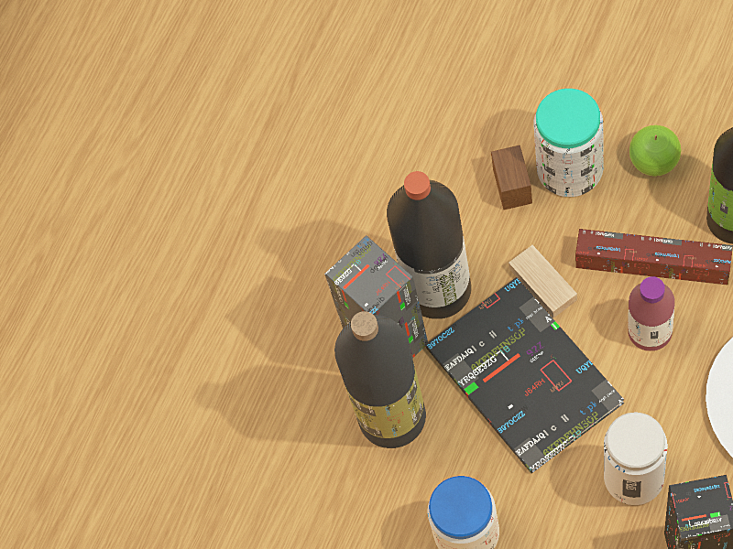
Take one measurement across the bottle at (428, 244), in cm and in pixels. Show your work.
Physical size ≈ 8.4 cm
Edge pixels: (395, 251), (463, 238)
Size in the image = √((463 − 395)² + (251 − 238)²) = 69 px
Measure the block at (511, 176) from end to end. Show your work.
Physical size ≈ 8.0 cm
Edge pixels: (504, 148), (519, 206)
Size in the image = √((519 − 504)² + (206 − 148)²) = 60 px
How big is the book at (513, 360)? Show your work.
Physical size ≈ 22.2 cm
Edge pixels: (471, 310), (578, 438)
Size in the image = √((578 − 471)² + (438 − 310)²) = 167 px
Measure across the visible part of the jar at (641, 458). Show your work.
Physical size ≈ 7.2 cm
Edge pixels: (604, 458), (665, 458)
Size in the image = 665 − 604 = 61 px
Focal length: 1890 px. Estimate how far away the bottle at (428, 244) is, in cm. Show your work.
Depth = focal length × physical size ÷ size in the image = 1890 × 8.4 ÷ 69 = 230.1 cm
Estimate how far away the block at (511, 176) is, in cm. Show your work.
Depth = focal length × physical size ÷ size in the image = 1890 × 8.0 ÷ 60 = 252.0 cm
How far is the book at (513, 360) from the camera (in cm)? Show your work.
Depth = focal length × physical size ÷ size in the image = 1890 × 22.2 ÷ 167 = 251.2 cm
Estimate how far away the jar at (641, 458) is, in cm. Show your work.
Depth = focal length × physical size ÷ size in the image = 1890 × 7.2 ÷ 61 = 223.1 cm
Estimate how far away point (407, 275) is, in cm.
227.8
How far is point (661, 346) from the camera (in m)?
2.427
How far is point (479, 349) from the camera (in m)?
2.447
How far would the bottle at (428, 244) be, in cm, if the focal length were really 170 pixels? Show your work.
Depth = focal length × physical size ÷ size in the image = 170 × 8.4 ÷ 69 = 20.7 cm
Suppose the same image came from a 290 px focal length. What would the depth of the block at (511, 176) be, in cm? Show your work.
Depth = focal length × physical size ÷ size in the image = 290 × 8.0 ÷ 60 = 38.7 cm
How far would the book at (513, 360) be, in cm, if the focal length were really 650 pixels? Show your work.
Depth = focal length × physical size ÷ size in the image = 650 × 22.2 ÷ 167 = 86.4 cm
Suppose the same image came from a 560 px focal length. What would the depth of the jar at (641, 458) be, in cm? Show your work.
Depth = focal length × physical size ÷ size in the image = 560 × 7.2 ÷ 61 = 66.1 cm
